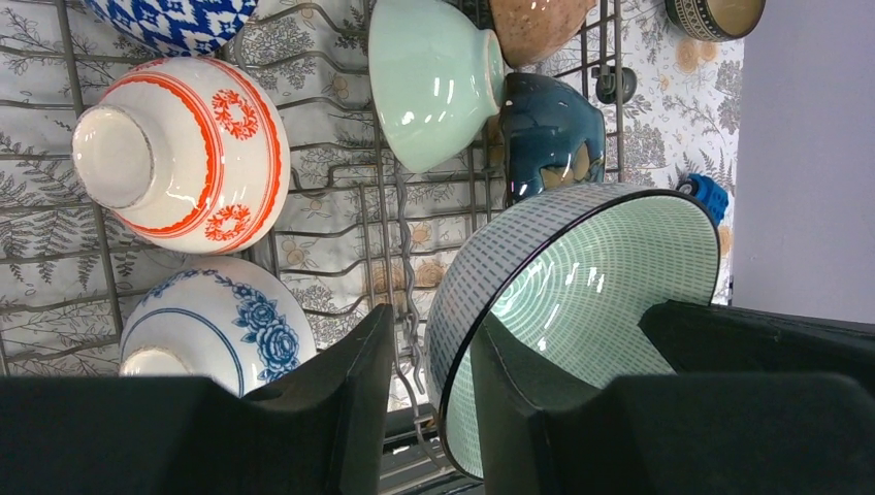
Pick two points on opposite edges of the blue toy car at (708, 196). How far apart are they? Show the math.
Real size ~ 5.9 cm
Edges: (686, 176), (725, 211)
Size in the image = sqrt((725 - 686)**2 + (211 - 176)**2) = 52 px
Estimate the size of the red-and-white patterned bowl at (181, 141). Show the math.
Real size ~ 10.1 cm
Edges: (132, 228), (249, 76)
Size in the image = sqrt((249 - 132)**2 + (228 - 76)**2) = 192 px
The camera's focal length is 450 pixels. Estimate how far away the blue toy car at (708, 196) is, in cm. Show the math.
Depth = focal length * real size / size in the image = 450 * 5.9 / 52 = 51.1 cm
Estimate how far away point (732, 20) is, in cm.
45.4
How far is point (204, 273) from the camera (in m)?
0.247
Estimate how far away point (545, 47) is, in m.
0.319
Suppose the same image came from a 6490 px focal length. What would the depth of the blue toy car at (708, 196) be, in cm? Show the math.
Depth = focal length * real size / size in the image = 6490 * 5.9 / 52 = 736.4 cm
